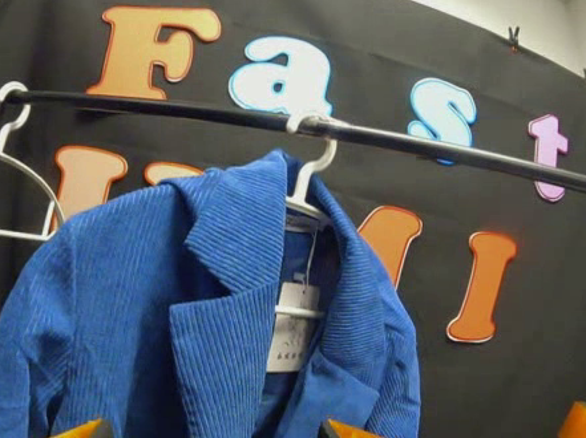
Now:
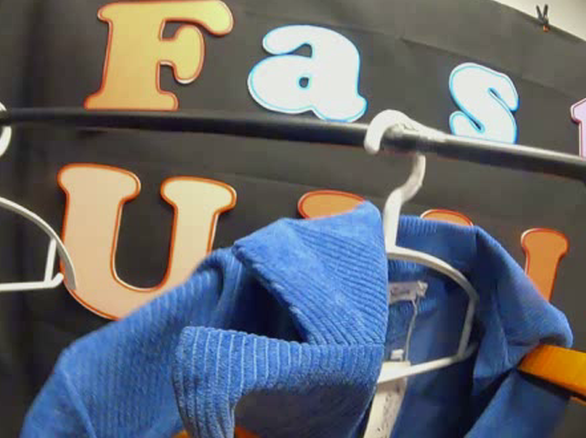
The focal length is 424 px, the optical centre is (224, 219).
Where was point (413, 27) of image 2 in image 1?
[385, 43]
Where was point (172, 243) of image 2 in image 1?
hidden
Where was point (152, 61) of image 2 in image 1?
[146, 61]
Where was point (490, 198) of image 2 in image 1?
[442, 200]
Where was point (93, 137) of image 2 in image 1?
[93, 121]
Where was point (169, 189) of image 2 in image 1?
[152, 171]
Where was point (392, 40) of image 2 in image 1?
[363, 54]
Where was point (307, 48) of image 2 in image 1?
[284, 57]
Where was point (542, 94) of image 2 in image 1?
[502, 110]
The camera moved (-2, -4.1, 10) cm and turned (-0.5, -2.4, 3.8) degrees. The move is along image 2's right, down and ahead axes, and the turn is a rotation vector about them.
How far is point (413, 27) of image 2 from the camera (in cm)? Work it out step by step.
Match in image 1: (385, 43)
Lens distortion: too large to triangulate
Depth by eye ≈ 73.1 cm
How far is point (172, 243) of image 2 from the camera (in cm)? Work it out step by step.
Match in image 1: hidden, so can't triangulate
Depth by eye ≈ 72.7 cm
